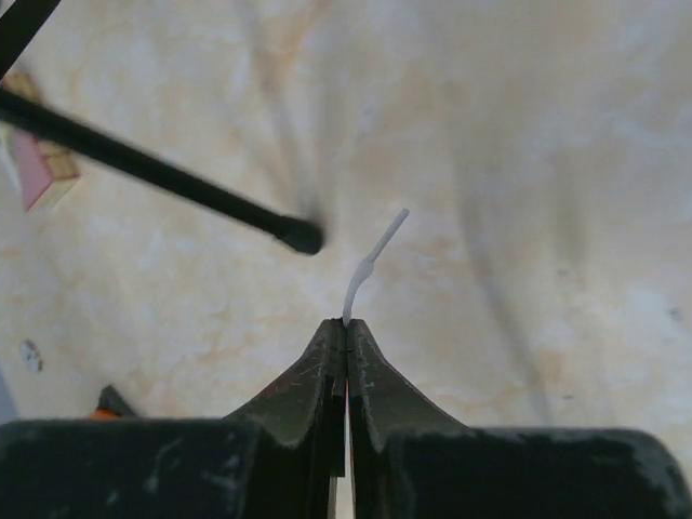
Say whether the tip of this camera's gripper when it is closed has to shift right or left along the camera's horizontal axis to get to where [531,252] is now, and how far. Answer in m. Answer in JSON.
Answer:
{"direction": "right", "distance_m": 0.082}

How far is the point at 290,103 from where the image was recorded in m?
0.250

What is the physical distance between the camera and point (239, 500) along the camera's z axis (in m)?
0.032

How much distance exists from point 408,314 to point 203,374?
196 millimetres

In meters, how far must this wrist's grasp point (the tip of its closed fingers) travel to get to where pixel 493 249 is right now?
0.097

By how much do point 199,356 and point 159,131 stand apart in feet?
0.550

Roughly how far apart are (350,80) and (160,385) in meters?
0.311

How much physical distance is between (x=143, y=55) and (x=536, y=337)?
287 mm

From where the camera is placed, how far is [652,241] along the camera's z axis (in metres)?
0.178

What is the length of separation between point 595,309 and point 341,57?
165 millimetres

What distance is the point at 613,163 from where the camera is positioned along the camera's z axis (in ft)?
0.582

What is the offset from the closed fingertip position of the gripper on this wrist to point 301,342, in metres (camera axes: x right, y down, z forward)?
(-0.028, 0.031, 0.149)

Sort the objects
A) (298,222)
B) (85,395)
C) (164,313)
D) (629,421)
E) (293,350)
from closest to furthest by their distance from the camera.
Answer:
1. (629,421)
2. (298,222)
3. (293,350)
4. (164,313)
5. (85,395)

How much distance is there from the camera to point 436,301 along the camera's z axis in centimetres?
23.7

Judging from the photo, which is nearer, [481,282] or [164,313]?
[481,282]

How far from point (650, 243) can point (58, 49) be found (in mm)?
397

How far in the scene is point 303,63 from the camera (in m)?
0.239

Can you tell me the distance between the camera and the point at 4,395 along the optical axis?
64.8 centimetres

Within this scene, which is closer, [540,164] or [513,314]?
[540,164]

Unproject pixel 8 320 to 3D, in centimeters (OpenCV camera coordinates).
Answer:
(-39.2, 7.1, 54.7)

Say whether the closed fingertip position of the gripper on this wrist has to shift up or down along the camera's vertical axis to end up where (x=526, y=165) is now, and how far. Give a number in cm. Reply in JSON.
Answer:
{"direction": "up", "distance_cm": 6.1}

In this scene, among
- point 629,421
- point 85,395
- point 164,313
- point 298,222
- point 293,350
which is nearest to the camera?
point 629,421

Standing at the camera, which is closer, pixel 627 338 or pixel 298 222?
pixel 627 338

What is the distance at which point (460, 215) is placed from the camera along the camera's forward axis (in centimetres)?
21.7

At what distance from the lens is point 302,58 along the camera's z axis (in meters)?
0.238

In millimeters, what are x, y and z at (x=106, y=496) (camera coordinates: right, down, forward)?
(-16, 16, 31)

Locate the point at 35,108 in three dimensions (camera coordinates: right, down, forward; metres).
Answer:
(-0.111, -0.054, 0.169)
